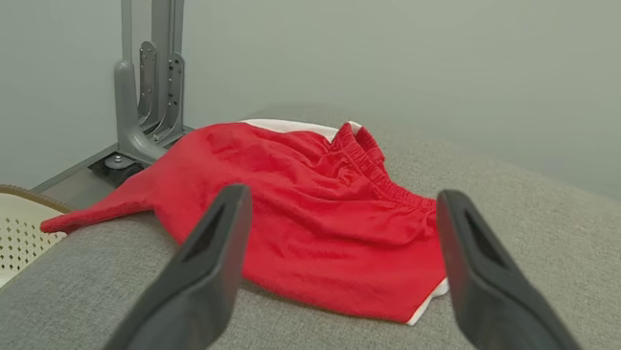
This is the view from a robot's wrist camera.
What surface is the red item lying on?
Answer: A gray fabric-like surface
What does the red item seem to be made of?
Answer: It seems to be made of soft fabric.
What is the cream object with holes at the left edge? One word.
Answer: Basket
What distance separates the garment at [309, 223] from the camera? Round it. Answer in a sentence.
Answer: I'd estimate 0.31 m.
the depth at the spot at pixel [42, 5]? Round it. Tell me briefly.
Answer: 0.60 m or so.
which one closer to camera, the spot at pixel [107, 106] or the spot at pixel [529, 10]? Answer in a sentence.
Answer: It looks like the spot at pixel [529, 10] is nearer.
